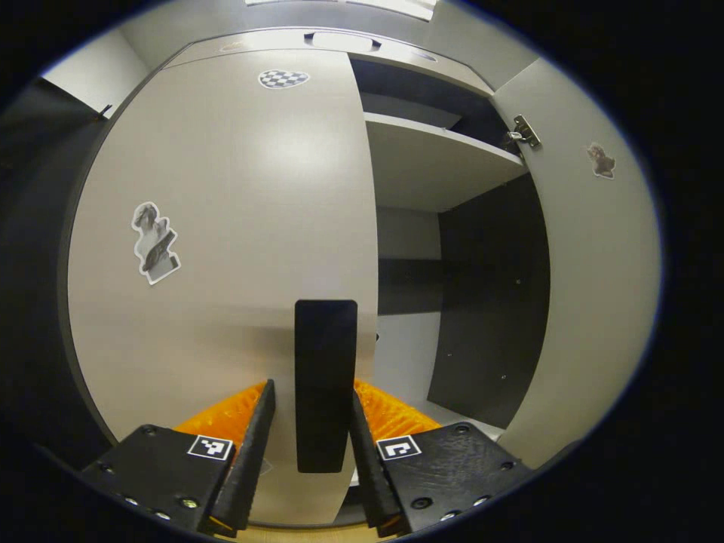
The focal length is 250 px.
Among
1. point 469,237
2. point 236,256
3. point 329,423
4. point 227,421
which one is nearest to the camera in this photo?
point 227,421

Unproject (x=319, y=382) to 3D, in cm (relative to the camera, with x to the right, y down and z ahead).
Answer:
(-1.8, 5.8, 9.9)

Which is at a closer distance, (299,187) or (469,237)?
(299,187)

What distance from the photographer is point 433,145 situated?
0.689ft

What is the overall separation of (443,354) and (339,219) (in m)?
0.424

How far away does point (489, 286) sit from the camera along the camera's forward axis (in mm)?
334

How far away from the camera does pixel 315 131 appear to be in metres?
0.137

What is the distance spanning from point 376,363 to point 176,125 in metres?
0.495

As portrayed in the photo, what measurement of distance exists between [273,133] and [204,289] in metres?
0.124

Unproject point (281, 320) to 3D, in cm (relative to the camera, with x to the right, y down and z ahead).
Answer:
(-4.4, 3.2, 12.7)

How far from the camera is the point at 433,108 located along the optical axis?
295mm

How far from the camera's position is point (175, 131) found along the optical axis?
0.109 m

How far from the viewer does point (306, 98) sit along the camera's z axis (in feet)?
0.452

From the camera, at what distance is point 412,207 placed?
1.407 feet

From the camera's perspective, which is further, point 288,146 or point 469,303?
point 469,303

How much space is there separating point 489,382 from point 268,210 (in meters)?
0.387

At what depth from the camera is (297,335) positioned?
3.88 inches

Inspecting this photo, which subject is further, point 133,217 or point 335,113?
point 335,113

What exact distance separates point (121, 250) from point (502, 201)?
16.54 inches

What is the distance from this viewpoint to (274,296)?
0.414 feet

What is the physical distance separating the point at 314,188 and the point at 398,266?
0.327 m

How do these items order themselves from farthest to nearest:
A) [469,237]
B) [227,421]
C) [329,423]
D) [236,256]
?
[469,237] → [236,256] → [329,423] → [227,421]

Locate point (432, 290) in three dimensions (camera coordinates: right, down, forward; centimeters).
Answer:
(14.1, 4.2, 46.4)
